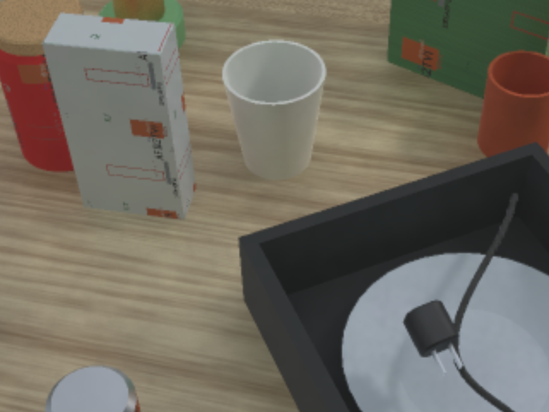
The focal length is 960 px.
Between the spot at (183, 364) and the spot at (544, 284), how far is it? Report lengths in cm. Number only. 28.6
please estimate depth for the cup at (274, 125)
Report lengths in cm. Number only. 80.8
From where this photo was taken, how far away is the spot at (527, 358)? Report lengths in cm. Number only. 71.5
What is the distance between the camera and the spot at (469, 207)? Report lengths in cm. Number only. 78.6
